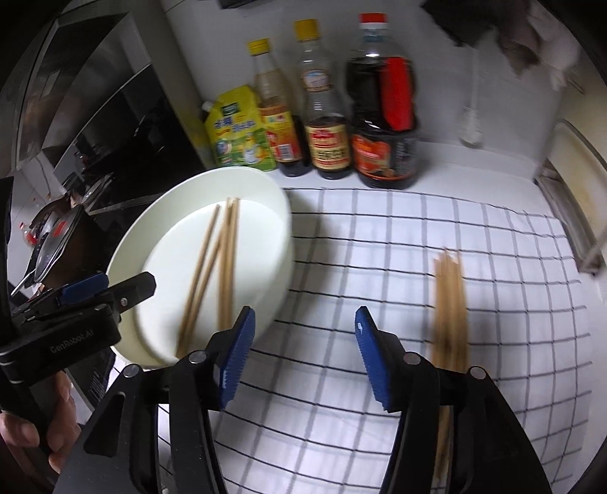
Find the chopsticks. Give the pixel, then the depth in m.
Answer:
(225,273), 0.266 m

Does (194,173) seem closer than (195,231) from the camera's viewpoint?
No

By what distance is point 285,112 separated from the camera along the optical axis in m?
0.290

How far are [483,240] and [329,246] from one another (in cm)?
20.7

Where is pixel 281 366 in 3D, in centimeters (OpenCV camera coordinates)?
(-2.3, 10.9, 21.9)

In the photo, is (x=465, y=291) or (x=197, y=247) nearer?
(x=465, y=291)

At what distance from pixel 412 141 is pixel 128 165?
0.622 metres

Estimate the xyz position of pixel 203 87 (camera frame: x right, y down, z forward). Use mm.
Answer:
(-193, -328, 325)

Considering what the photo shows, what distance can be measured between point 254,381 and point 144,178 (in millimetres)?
539

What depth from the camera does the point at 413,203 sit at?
277 mm

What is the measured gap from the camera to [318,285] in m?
0.263

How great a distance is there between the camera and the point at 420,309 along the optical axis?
0.220 metres

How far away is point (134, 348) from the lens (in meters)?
0.216

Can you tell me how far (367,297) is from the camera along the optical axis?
24.2 cm

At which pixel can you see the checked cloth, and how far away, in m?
(379, 266), 0.259 m

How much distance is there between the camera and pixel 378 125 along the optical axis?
0.251 meters

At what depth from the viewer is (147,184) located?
47.5 centimetres

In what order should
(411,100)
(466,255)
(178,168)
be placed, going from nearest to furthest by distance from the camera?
(411,100) < (466,255) < (178,168)

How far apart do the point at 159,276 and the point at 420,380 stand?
0.346 m
